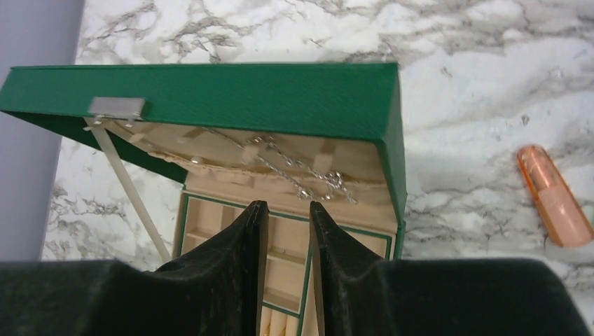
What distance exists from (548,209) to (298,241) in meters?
0.210

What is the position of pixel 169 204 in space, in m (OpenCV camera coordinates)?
(-0.175, 0.047, 0.410)

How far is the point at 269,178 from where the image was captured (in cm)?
24.0

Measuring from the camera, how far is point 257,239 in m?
0.108

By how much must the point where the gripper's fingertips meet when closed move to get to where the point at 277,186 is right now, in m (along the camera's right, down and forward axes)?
(-0.013, -0.005, 0.099)

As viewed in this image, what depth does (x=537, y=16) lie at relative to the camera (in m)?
0.263

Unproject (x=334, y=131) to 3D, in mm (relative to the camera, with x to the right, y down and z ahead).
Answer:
(11, -12, 97)

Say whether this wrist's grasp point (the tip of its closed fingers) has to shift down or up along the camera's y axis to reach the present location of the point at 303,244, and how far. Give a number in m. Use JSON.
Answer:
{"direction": "down", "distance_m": 0.051}

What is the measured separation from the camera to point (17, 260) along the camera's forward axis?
0.525 meters

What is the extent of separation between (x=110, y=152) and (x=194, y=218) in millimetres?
120

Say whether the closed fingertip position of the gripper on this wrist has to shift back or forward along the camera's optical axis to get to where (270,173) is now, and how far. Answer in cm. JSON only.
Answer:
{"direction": "forward", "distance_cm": 8.3}

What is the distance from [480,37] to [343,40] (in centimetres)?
13.1

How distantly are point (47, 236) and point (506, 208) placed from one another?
2.188 ft

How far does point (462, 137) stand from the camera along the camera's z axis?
0.280 metres

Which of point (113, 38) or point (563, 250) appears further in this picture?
point (113, 38)

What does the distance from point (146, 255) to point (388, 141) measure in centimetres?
42.3

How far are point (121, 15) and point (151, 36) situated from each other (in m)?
0.083

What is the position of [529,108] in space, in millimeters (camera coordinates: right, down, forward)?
(200, -54, 261)

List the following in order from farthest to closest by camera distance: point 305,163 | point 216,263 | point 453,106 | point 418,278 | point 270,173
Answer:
point 453,106 → point 270,173 → point 305,163 → point 216,263 → point 418,278

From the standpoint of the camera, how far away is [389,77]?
0.317 ft

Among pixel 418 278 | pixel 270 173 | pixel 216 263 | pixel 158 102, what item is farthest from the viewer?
pixel 270 173

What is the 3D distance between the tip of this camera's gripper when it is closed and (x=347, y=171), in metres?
0.054

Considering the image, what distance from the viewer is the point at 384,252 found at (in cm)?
24.5

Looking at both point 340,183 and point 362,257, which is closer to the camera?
point 362,257

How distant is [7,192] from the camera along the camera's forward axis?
1.637ft

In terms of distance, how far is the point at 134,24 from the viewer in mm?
460

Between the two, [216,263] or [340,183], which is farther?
[340,183]
